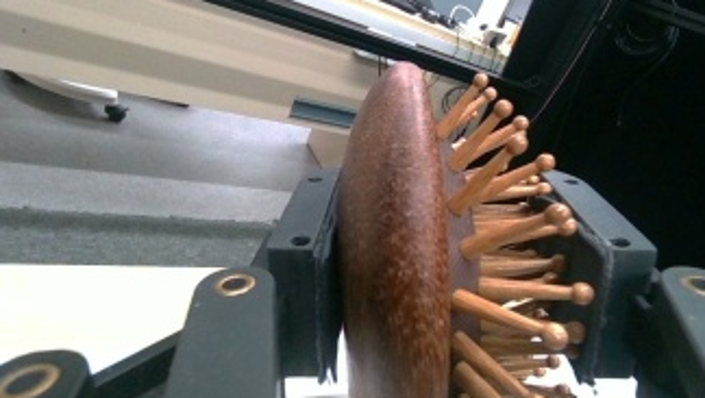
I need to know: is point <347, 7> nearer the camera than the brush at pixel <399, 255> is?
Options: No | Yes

No

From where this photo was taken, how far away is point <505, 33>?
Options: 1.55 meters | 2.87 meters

1.55 meters

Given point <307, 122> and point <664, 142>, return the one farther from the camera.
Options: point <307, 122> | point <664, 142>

point <307, 122>

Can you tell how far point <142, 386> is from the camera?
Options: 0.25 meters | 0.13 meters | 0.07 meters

0.07 meters

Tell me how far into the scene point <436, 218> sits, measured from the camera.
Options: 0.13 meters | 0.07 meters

0.07 meters

